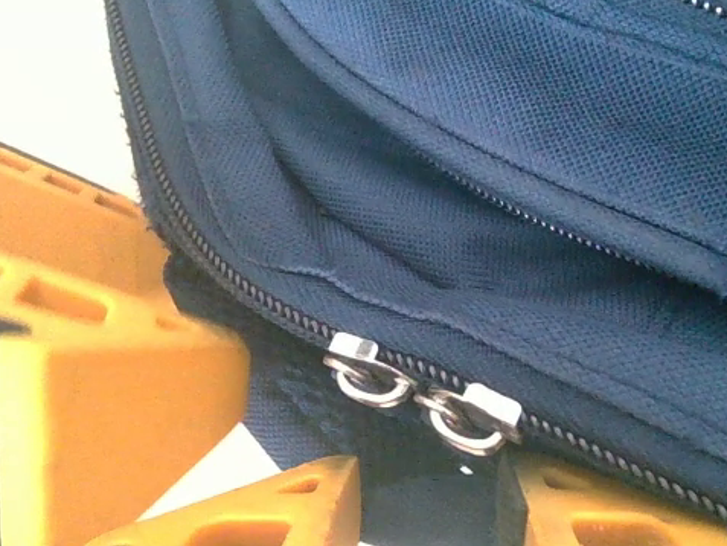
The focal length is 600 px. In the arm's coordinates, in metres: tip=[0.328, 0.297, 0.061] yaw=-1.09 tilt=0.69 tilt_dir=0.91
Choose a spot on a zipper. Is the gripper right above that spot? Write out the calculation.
Zipper: at (479, 420)
Going straight down, the gripper lands at: (440, 477)
Offset right in the image ≈ 0.011 m
Offset up in the image ≈ 0.011 m
Image right, in the arm's axes = (cos(yaw), sin(yaw)) = (cos(-1.09), sin(-1.09)) = (0.462, -0.887)
Image up, in the arm's axes = (-sin(yaw), cos(yaw)) = (0.887, 0.462)
Move = offset right × image right + offset up × image up = 0.011 × (0.462, -0.887) + 0.011 × (0.887, 0.462) = (0.015, -0.005) m
New position = tip + move = (0.328, 0.297) + (0.015, -0.005) = (0.343, 0.292) m
Length of the move = √(0.015² + (-0.005)²) = 0.016 m
Lined up (within 0.02 m)? 0.016 < 0.02, so yes
